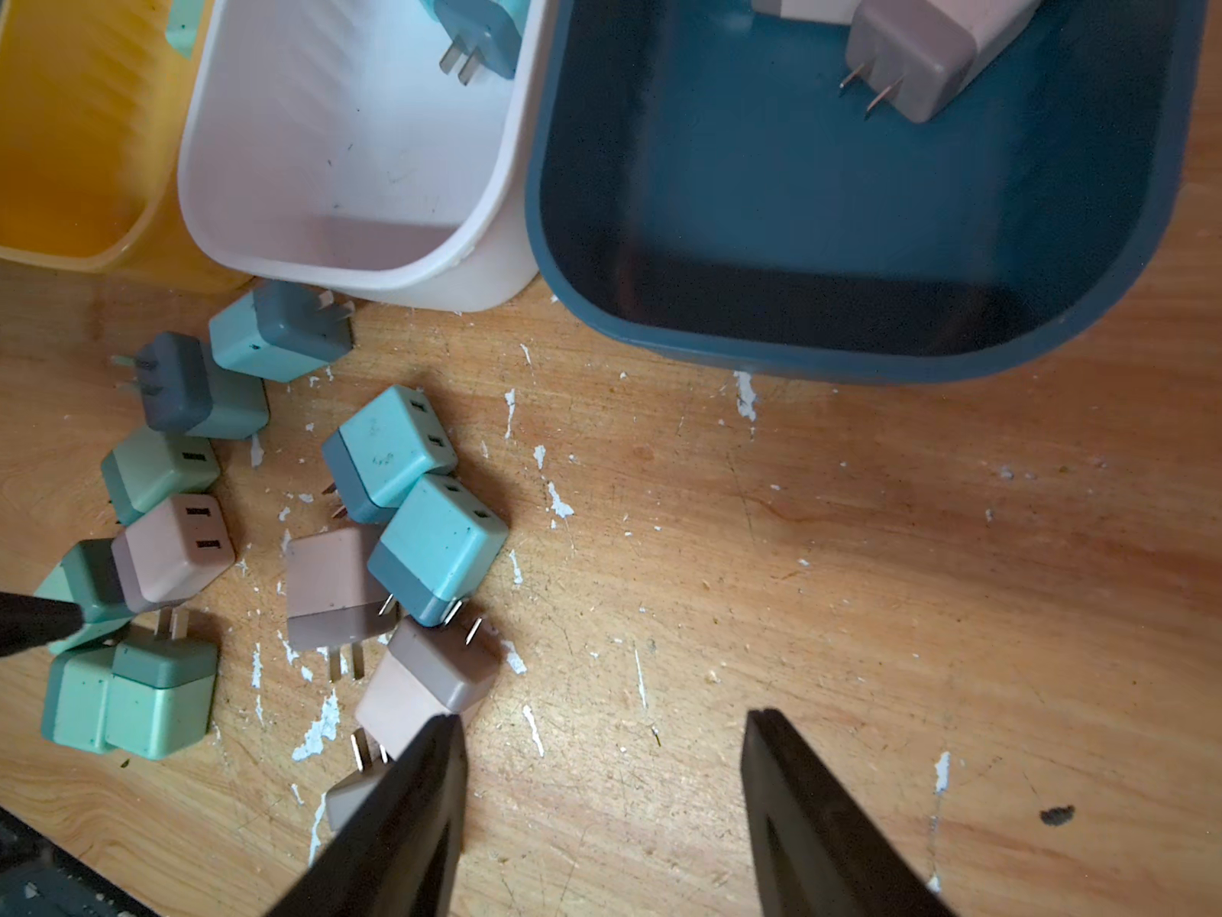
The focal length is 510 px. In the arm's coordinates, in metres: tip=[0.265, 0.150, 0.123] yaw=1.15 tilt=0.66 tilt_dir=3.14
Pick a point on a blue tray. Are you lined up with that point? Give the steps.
Blue tray: pixel (753, 231)
Going straight down, the gripper lands at: (691, 626)
Offset right in the picture ≈ 0.028 m
Offset up in the picture ≈ 0.146 m
Picture right, in the arm's axes = (cos(yaw), sin(yaw)) = (cos(1.15), sin(1.15)) = (0.408, 0.913)
Picture up, in the arm's axes = (-sin(yaw), cos(yaw)) = (-0.913, 0.408)
Move = offset right · picture right + offset up · picture up = 0.028 · (0.408, 0.913) + 0.146 · (-0.913, 0.408) = (-0.122, 0.085) m
New position = tip + move = (0.265, 0.150) + (-0.122, 0.085) = (0.143, 0.235) m
Length of the move = √((-0.122)² + 0.085²) = 0.149 m
Lined up (within 0.02 m)? 0.149 ≥ 0.02, so no
